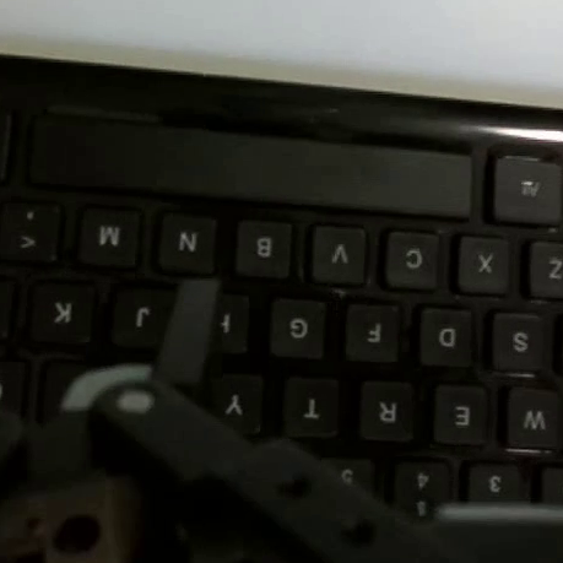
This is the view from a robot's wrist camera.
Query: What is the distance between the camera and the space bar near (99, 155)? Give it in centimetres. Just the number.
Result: 22.0
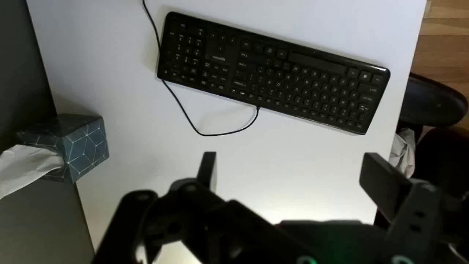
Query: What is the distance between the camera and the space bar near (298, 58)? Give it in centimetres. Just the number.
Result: 52.0
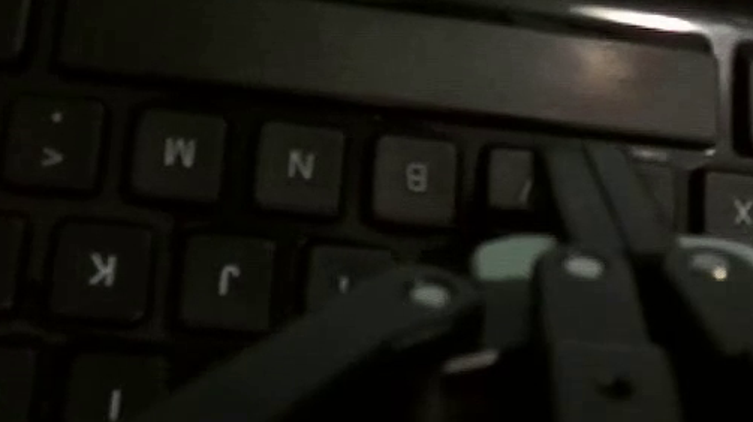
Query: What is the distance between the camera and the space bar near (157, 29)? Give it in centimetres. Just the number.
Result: 17.5
